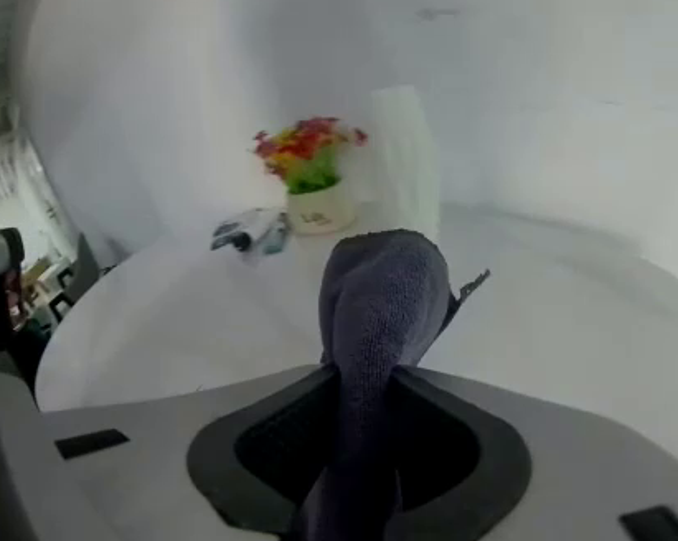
Of the point at (371,428) and the point at (456,416), the lower depth value goes to the point at (456,416).
The Euclidean distance from the point at (371,428) to the point at (190,47) measures 70.1 cm.
The distance between the lens and the point at (532,388) is 16.4 cm.
